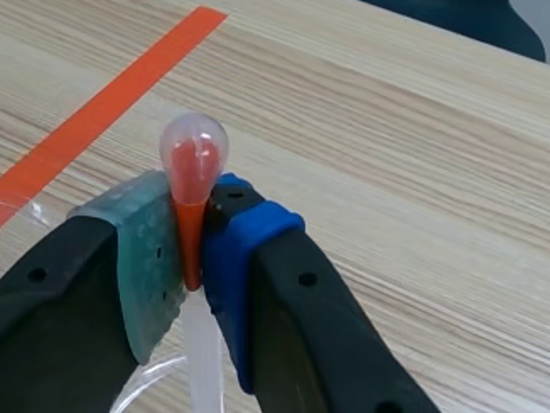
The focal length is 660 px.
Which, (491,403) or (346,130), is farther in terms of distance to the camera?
(346,130)

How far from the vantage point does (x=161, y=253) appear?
0.11m

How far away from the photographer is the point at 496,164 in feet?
1.07

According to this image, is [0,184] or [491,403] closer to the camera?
[491,403]

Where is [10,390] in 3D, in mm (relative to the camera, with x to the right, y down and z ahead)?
(-30, 21, 74)

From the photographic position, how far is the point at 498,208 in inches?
12.06

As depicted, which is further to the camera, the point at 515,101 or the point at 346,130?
the point at 515,101

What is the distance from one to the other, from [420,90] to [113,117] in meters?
0.16

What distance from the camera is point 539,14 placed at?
1.32 meters

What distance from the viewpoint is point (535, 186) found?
1.045ft

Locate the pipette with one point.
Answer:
(206, 368)

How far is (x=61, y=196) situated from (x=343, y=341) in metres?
0.23

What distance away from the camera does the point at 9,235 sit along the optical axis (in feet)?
0.87

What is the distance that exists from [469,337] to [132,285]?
18.6 centimetres

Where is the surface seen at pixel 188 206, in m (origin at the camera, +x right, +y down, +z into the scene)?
(-0.016, 0.000, 0.118)

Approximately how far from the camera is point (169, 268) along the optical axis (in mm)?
119

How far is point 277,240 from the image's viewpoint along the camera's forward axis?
0.10 m
